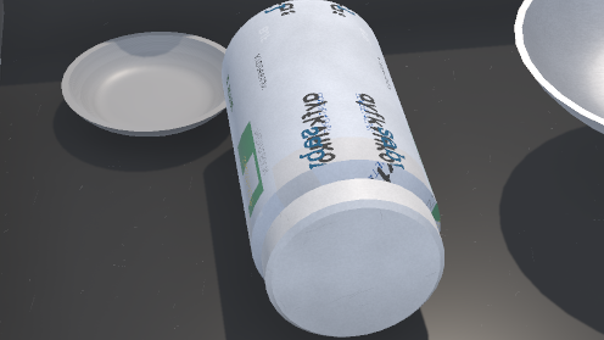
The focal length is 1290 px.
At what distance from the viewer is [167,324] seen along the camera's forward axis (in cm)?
46.3

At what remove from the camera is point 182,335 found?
1.506 ft

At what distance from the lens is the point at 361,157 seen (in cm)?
43.2

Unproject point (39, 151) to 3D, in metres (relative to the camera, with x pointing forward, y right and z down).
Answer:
(0.547, -0.112, -0.008)

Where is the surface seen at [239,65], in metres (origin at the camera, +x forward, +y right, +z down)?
(0.504, -0.025, -0.041)

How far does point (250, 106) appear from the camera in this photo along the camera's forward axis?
480mm

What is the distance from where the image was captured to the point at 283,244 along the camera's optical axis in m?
0.423

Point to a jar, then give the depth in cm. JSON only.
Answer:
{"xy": [329, 172], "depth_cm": 43.0}

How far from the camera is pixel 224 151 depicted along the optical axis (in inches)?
21.52

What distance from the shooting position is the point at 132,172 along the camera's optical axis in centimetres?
53.5

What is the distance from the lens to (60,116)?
1.862 ft
